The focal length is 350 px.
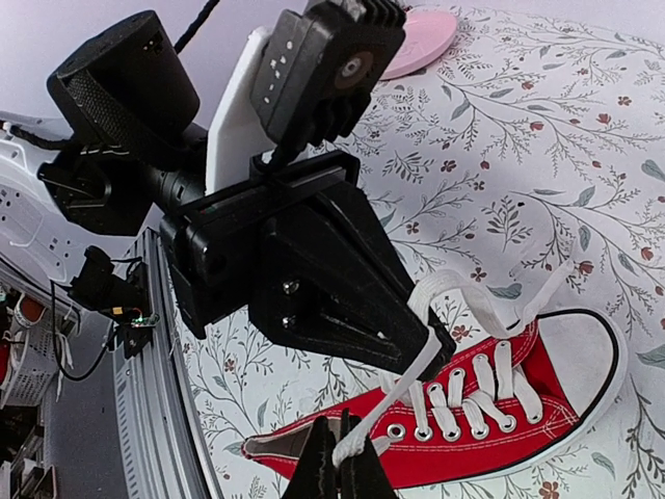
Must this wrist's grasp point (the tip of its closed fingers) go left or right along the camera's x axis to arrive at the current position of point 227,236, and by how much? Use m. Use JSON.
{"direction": "left", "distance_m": 0.037}

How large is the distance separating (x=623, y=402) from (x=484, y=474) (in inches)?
4.09

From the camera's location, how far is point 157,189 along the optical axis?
177mm

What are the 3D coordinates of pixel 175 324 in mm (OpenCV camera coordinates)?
(-221, 108, 452)

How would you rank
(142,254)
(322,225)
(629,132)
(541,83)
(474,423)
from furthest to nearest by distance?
1. (142,254)
2. (541,83)
3. (629,132)
4. (474,423)
5. (322,225)

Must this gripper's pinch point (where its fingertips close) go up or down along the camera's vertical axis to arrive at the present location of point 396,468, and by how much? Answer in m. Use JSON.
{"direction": "down", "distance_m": 0.073}

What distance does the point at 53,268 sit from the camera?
14.81 inches

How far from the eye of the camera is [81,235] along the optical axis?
1.388 feet

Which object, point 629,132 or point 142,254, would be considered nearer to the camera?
point 629,132

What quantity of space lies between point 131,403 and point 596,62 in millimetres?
749

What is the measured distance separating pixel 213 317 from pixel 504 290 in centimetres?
21.0

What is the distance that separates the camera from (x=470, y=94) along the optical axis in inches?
15.05

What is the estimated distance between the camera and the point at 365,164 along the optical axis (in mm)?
412

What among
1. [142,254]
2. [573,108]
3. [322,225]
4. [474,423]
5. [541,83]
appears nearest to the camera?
[322,225]

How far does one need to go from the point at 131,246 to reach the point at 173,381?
16.83 inches

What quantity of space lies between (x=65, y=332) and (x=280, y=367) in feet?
2.343

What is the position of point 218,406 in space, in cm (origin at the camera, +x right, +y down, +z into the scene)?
(-12.1, 16.8, 33.5)

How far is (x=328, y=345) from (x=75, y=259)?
17.69 inches

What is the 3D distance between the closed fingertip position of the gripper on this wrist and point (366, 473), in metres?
0.031

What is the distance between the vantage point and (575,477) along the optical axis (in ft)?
0.499

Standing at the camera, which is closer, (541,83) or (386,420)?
(386,420)

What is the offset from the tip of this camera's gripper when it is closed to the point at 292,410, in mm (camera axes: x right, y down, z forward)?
(-38, 91, 196)

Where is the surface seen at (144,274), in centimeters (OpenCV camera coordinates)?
(-34.1, 5.0, 57.7)

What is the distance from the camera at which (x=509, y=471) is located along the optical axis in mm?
176

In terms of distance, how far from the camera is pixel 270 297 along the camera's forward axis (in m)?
0.137

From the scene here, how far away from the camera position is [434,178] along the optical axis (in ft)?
1.128

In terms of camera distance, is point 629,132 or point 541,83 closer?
point 629,132
